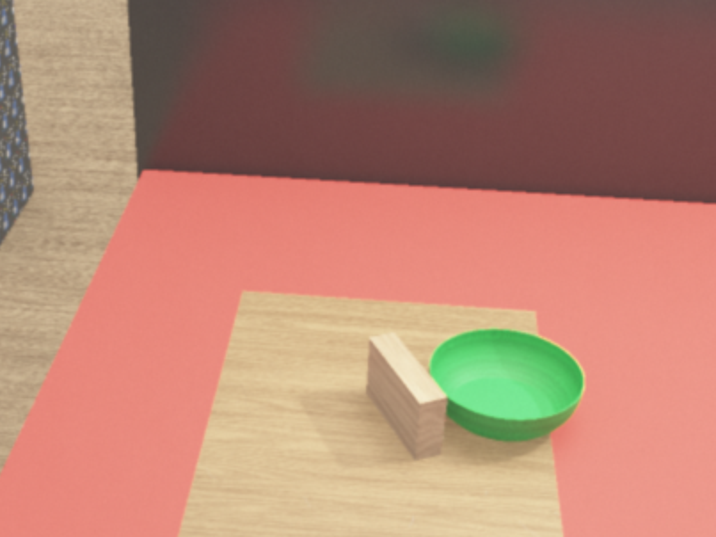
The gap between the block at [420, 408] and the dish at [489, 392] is 13 millimeters.
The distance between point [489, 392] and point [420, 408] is 146 millimeters.
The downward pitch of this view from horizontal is 31 degrees.
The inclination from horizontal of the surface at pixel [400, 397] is 89 degrees.
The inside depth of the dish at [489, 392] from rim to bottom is 44 millimeters.
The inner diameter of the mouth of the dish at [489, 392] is 145 millimeters.
